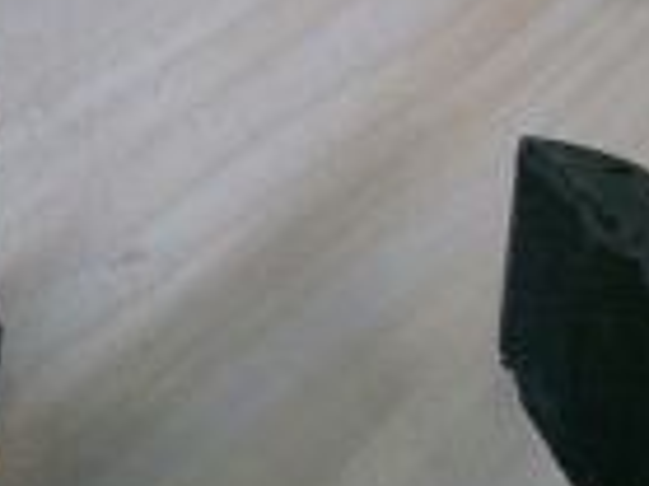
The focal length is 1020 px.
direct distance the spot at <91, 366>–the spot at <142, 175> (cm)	2.4
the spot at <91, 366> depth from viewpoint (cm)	11.4
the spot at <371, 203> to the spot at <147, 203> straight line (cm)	2.8
